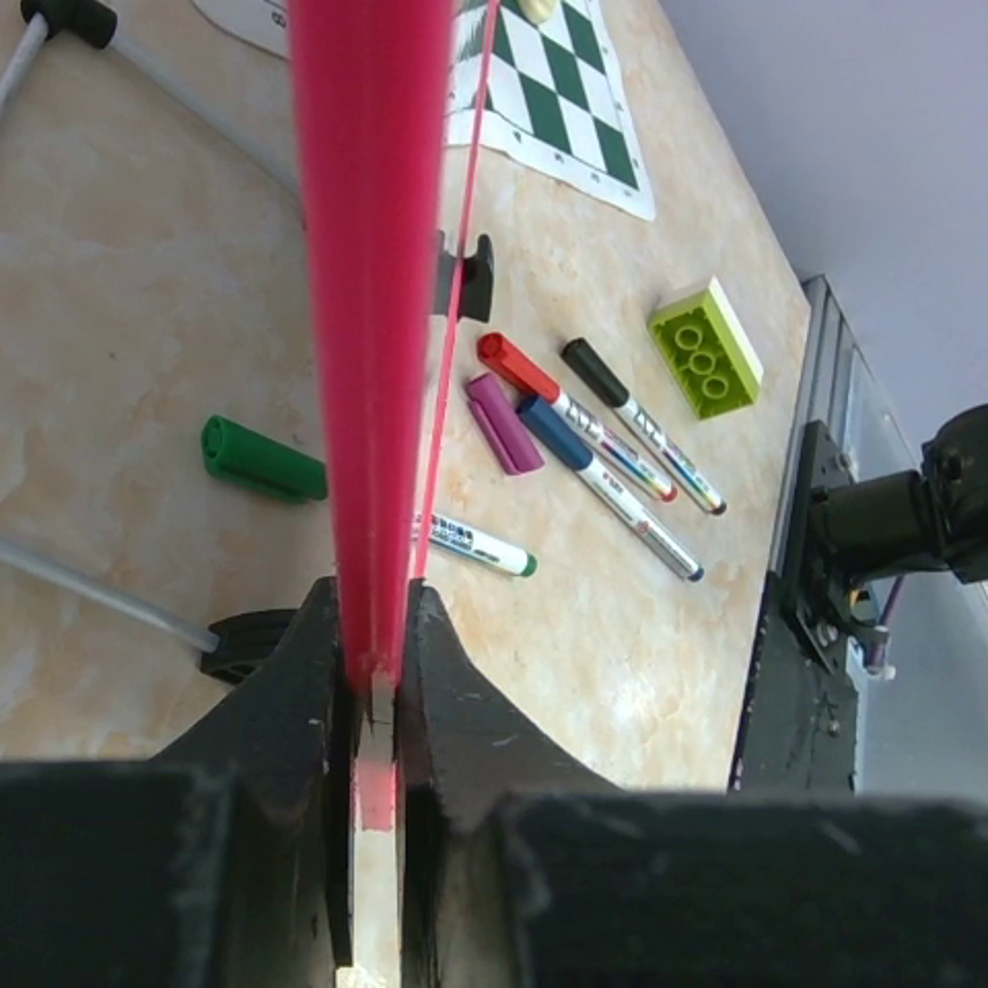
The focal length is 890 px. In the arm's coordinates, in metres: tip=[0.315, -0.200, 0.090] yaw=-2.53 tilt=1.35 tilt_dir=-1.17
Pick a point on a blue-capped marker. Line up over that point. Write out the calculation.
Blue-capped marker: pixel (542, 420)
Where the gripper would land: (129, 680)
Offset right in the image: about 0.164 m
Offset up in the image: about 0.124 m
Image right, in the arm's axes = (cos(yaw), sin(yaw)) = (cos(-2.53), sin(-2.53)) = (-0.819, -0.574)
Image up, in the arm's axes = (-sin(yaw), cos(yaw)) = (0.574, -0.819)
Move = offset right * image right + offset up * image up = 0.164 * (-0.819, -0.574) + 0.124 * (0.574, -0.819) = (-0.063, -0.196) m
New position = tip + move = (0.315, -0.200) + (-0.063, -0.196) = (0.252, -0.396) m
Distance to move = sqrt((-0.063)^2 + (-0.196)^2) = 0.206 m
Lined up before moving (within 0.02 m)? 0.206 >= 0.02, so no
